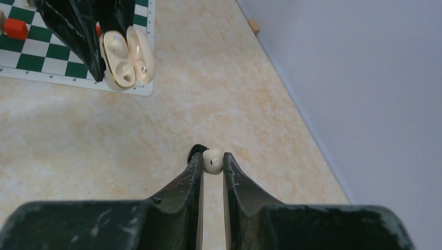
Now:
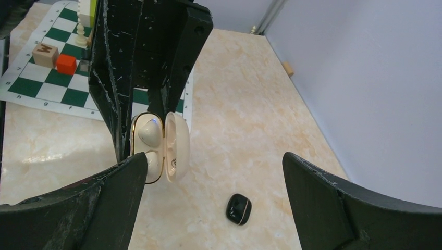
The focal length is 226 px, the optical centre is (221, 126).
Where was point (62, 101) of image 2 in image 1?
[17, 67]
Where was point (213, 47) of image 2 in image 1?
[174, 6]
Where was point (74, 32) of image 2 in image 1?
out of view
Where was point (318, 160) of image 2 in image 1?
[279, 113]
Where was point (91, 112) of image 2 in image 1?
[50, 76]
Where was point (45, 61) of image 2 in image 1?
out of view
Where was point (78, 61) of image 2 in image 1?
[28, 25]
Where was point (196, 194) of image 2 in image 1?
[160, 146]
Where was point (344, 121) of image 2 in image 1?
[304, 74]
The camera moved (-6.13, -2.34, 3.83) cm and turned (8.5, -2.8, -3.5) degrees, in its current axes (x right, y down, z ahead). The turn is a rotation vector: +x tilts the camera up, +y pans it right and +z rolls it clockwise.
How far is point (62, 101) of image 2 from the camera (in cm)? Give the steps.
In image 1: (17, 67)
Lens distortion: small
Corrected for the turn = (17, 67) rotated by (-8.5, 2.8, 3.5) degrees = (44, 92)
Disparity in x = 44 − 62 = -18 px
Pixels from centre = 44 − 221 = -177 px
Depth = (focal length × move right − pixels from centre × move ahead) ÷ disparity = (226 × (-6.13) − (-177) × 3.83) ÷ (-18) = (-1385.38 − (-677.91)) ÷ (-18) = -707.47 ÷ (-18) = 39.3 cm
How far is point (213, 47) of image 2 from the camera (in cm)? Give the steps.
In image 1: (174, 6)
Lens distortion: small
Corrected for the turn = (174, 6) rotated by (-8.5, 2.8, 3.5) degrees = (194, 45)
Disparity in x = 194 − 213 = -19 px
Pixels from centre = 194 − 221 = -27 px
Depth = (focal length × move right − pixels from centre × move ahead) ÷ disparity = (226 × (-6.13) − (-27) × 3.83) ÷ (-19) = (-1385.38 − (-103.41)) ÷ (-19) = -1281.97 ÷ (-19) = 67.5 cm
